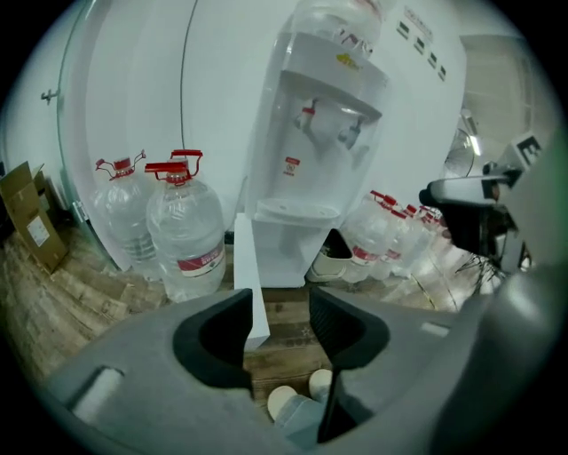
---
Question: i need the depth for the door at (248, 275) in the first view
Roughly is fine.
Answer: about 22cm

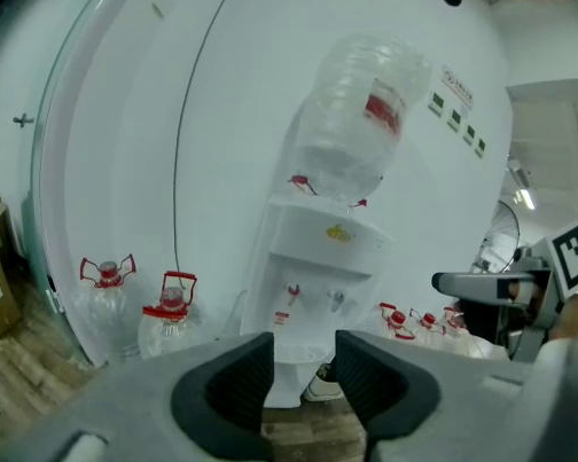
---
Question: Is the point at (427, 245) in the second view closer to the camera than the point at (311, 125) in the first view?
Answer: no

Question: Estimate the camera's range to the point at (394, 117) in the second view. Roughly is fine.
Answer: about 32cm

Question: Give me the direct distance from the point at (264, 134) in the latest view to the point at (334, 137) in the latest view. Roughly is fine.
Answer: about 28cm

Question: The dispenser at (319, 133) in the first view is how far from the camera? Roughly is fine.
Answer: about 27cm

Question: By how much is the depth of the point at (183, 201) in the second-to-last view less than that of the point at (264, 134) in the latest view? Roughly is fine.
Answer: 23cm

